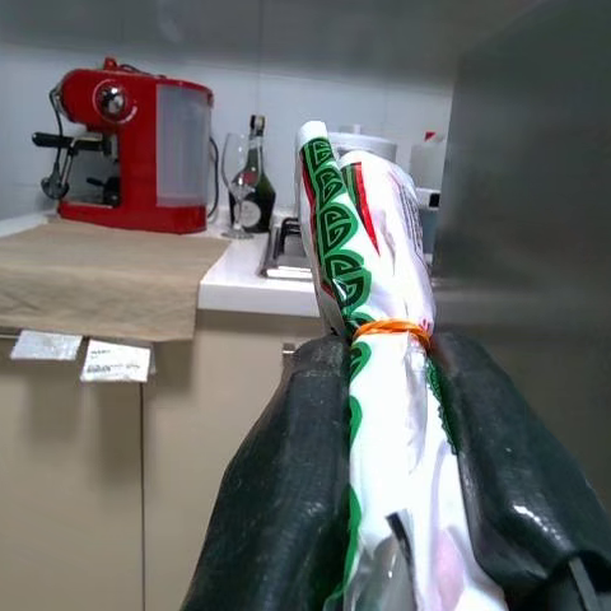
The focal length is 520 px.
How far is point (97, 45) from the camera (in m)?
0.996
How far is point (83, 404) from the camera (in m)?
0.684
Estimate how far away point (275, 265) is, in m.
0.736
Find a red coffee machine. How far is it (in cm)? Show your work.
Position in the image: (130, 158)
Opposite edges: (34, 133), (214, 155)
Apparent span = √((214 - 34)² + (155 - 133)²) = 181 px
Physical span ≈ 31.8 cm
Distance = focal length × physical span / apparent span = 520 × 31.8 / 181 = 91.4 cm
